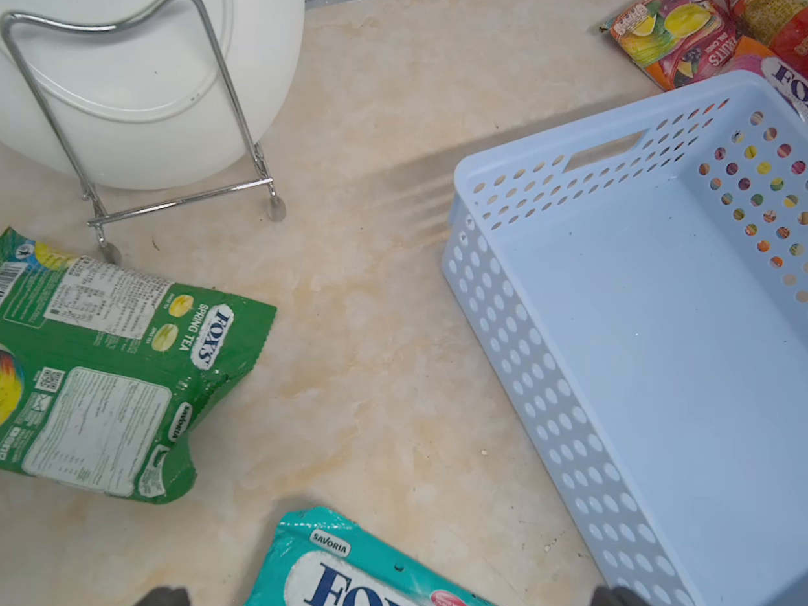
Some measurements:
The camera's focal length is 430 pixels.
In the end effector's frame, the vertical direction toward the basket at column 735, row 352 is down.
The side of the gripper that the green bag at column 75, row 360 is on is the left.
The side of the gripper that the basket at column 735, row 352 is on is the right.
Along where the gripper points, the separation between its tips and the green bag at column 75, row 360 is 15.7 cm.
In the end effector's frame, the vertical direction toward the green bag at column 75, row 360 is down.
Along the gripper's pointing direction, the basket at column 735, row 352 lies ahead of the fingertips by 21.8 cm.
